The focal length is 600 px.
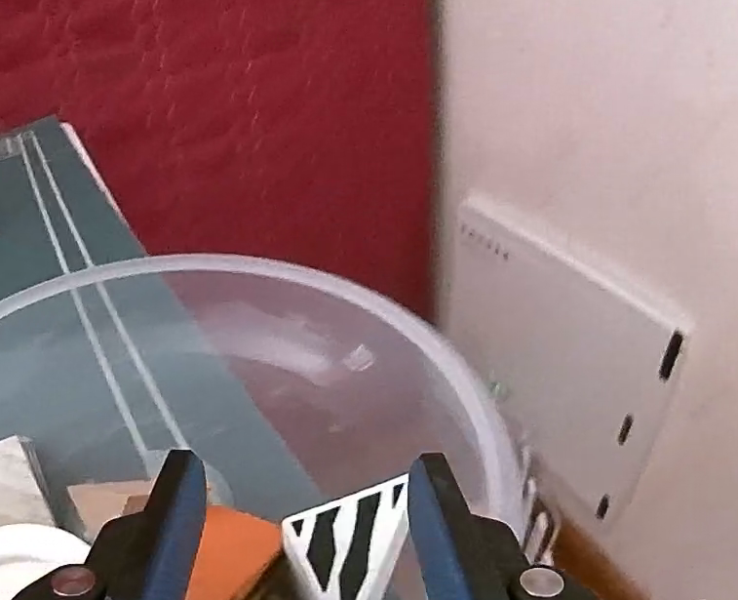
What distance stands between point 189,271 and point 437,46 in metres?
0.691

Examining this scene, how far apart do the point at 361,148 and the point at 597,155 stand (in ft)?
1.032

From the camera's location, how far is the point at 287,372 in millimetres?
243

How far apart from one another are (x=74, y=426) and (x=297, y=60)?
0.589m

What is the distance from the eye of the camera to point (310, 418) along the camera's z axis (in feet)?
0.735

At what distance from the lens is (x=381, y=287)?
36.84 inches

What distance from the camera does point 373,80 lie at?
763mm

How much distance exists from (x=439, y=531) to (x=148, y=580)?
47 mm

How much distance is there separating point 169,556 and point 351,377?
0.150 m

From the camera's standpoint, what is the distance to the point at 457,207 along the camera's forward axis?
0.896m

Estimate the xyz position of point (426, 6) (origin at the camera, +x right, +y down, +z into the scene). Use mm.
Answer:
(86, -399, 755)

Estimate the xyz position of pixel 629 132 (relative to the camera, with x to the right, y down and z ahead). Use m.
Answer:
(0.289, -0.182, 0.604)

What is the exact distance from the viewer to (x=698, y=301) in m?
0.589

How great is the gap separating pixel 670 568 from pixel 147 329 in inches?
30.69

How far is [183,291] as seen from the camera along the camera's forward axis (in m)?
0.251

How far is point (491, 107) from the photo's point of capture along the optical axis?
30.48 inches

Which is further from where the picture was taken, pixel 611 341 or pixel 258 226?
pixel 258 226

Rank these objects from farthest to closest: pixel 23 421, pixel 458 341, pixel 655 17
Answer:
1. pixel 458 341
2. pixel 655 17
3. pixel 23 421

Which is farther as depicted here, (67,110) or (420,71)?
(420,71)

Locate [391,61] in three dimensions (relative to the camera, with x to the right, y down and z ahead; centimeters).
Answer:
(3.5, -31.8, 76.7)

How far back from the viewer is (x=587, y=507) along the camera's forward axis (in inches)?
32.38

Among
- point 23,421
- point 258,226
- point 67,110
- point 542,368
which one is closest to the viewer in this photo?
point 23,421
